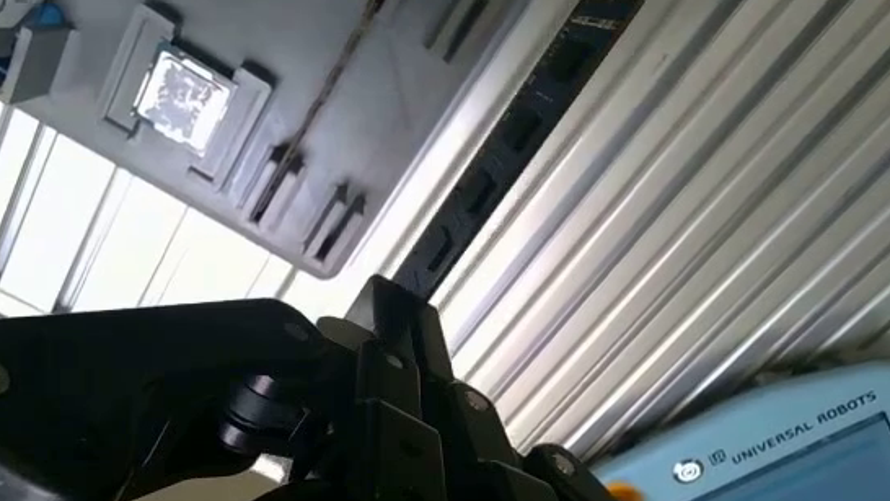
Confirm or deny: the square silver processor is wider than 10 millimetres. yes
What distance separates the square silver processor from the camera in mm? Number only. 285
